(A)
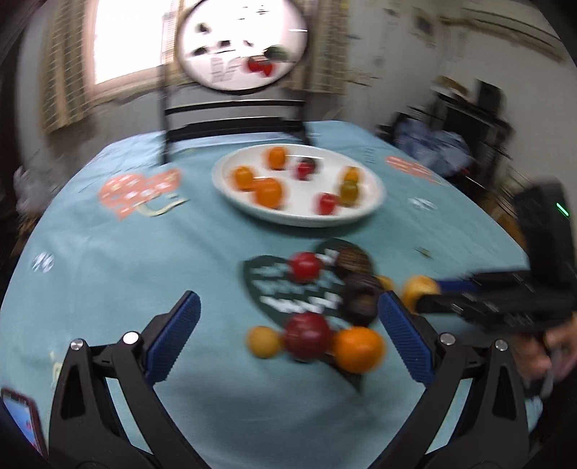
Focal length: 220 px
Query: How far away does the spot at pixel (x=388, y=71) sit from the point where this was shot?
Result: It's roughly 42.0 in from the lens.
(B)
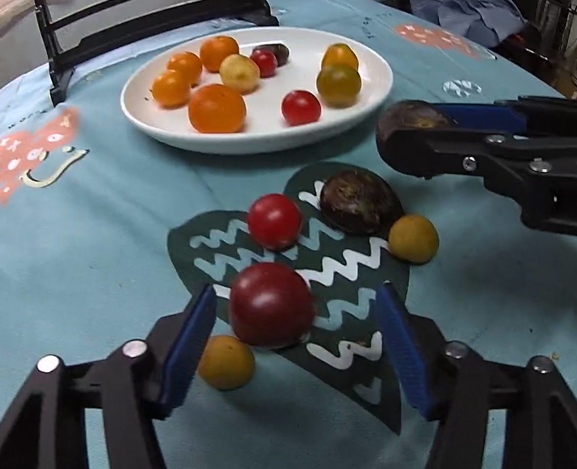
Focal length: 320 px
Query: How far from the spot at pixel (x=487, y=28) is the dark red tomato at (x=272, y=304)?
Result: I'd say 43.7 in.
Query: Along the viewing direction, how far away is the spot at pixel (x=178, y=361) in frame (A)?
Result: The depth is 5.3 in.
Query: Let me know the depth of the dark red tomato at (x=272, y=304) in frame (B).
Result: The dark red tomato at (x=272, y=304) in frame (B) sits about 4.9 in away.
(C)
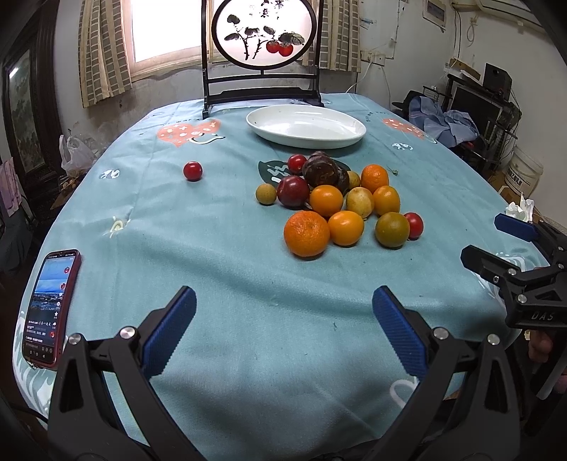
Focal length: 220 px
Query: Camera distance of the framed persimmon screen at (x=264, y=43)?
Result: Depth: 18.4 in.
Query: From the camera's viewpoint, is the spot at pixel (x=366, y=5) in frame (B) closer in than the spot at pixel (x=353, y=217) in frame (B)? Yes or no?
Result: No.
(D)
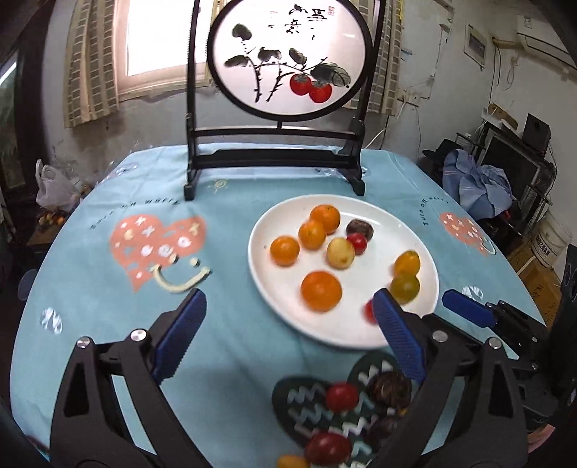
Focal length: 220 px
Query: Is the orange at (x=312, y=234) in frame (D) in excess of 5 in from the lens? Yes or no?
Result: Yes.
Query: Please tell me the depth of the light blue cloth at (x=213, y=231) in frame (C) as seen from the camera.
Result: Its depth is about 9.1 in.
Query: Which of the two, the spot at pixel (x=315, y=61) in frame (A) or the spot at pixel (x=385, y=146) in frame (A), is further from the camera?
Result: I think the spot at pixel (x=315, y=61) in frame (A).
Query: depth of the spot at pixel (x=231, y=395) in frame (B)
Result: Its depth is about 5.1 in.
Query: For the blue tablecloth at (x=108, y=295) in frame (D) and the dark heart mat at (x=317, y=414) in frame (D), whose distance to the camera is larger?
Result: I think the blue tablecloth.
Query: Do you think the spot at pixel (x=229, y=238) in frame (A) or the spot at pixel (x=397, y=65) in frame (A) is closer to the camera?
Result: Looks like the spot at pixel (x=229, y=238) in frame (A).
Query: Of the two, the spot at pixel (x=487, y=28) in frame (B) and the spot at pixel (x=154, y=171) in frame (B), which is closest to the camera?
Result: It looks like the spot at pixel (x=154, y=171) in frame (B) is nearer.
